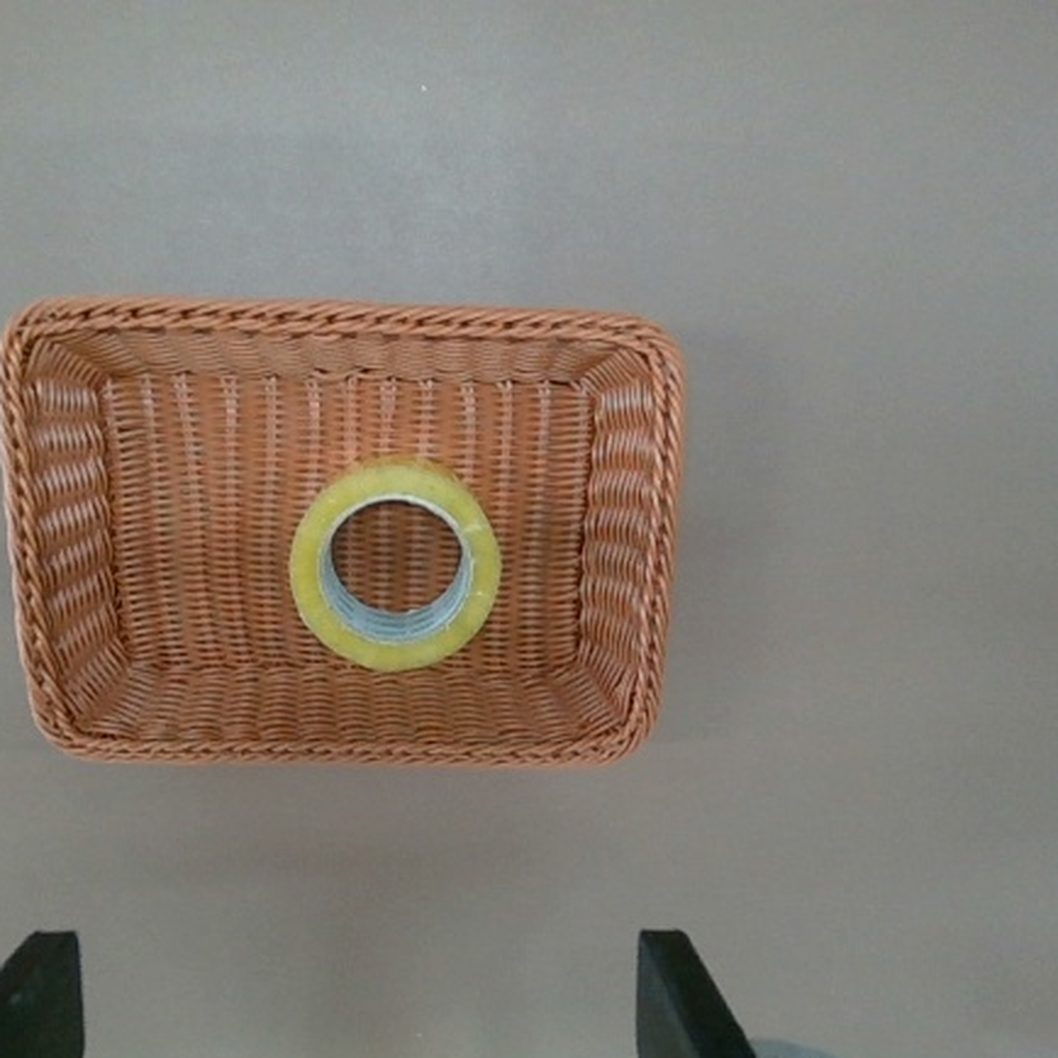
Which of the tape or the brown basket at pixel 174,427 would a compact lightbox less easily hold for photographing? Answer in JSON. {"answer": "the brown basket"}
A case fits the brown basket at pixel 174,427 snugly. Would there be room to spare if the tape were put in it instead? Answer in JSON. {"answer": "yes"}
